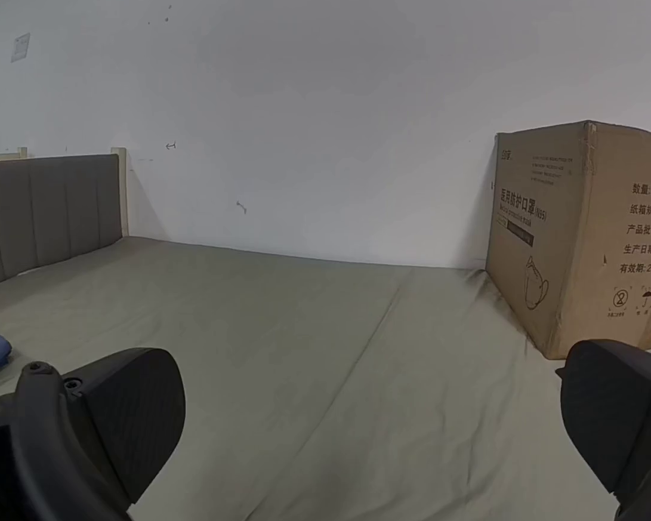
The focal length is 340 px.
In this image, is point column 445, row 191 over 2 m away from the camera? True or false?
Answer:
false
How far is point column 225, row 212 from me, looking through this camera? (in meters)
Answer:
1.293 m
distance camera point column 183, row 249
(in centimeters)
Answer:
126.7 cm
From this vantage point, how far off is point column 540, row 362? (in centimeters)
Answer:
59.5 cm
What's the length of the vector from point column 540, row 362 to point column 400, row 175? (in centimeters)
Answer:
76.8 cm
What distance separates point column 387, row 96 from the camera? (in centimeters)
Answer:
105.0 cm
